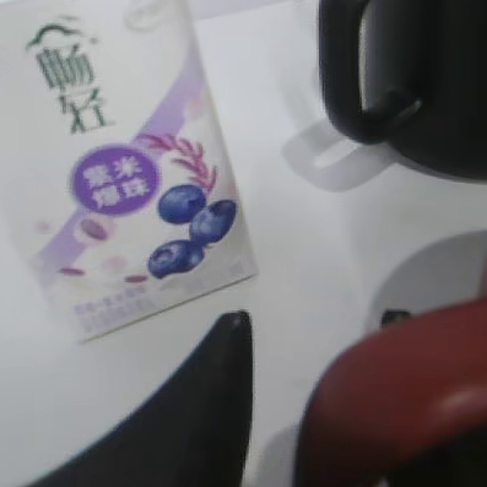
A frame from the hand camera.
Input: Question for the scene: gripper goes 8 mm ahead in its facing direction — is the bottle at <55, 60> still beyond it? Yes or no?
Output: Yes.
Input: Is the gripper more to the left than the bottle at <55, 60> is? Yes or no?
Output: No.
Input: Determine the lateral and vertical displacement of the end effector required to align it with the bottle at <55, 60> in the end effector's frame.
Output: 50 mm left and 58 mm up.
